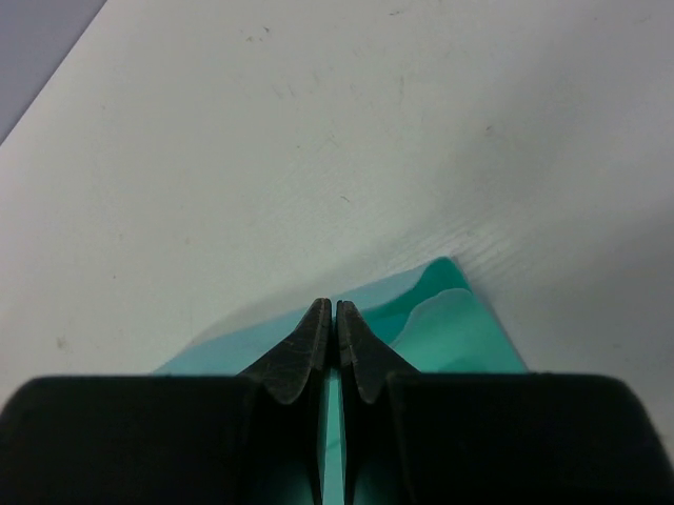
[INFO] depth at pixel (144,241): 36.7 cm
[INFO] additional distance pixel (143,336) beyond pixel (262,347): 5.8 cm
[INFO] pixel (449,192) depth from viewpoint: 24.9 cm
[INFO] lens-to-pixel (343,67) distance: 28.4 cm
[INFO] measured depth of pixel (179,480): 2.9 cm
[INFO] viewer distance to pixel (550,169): 22.5 cm
